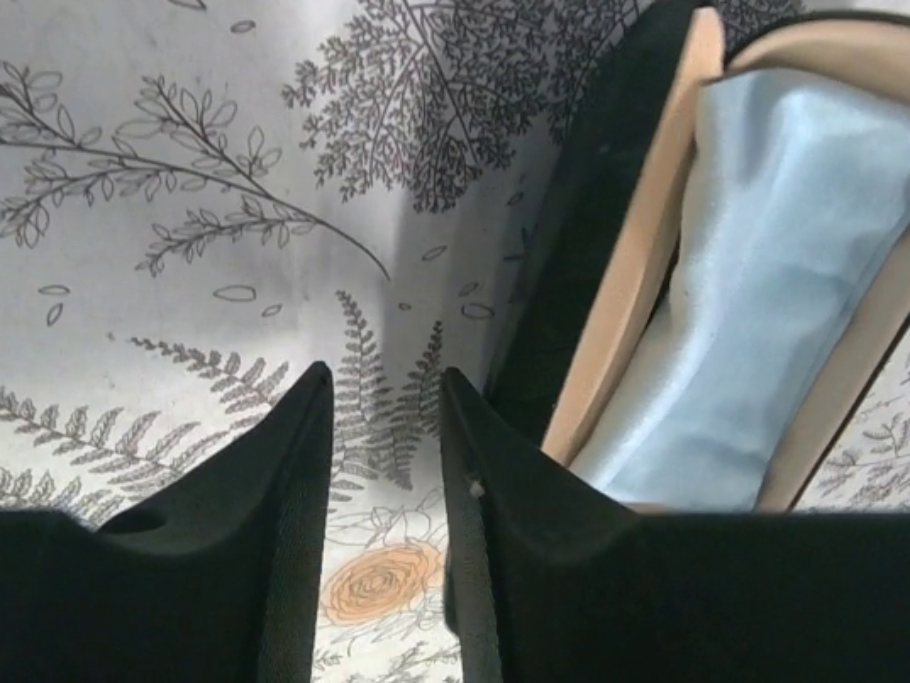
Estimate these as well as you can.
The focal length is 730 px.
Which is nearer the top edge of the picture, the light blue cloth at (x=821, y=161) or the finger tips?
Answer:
The light blue cloth at (x=821, y=161) is closer to the top edge than the finger tips.
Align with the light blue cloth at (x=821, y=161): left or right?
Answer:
My answer: right.
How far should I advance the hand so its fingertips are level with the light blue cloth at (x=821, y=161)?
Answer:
Approx. 0.028 m.
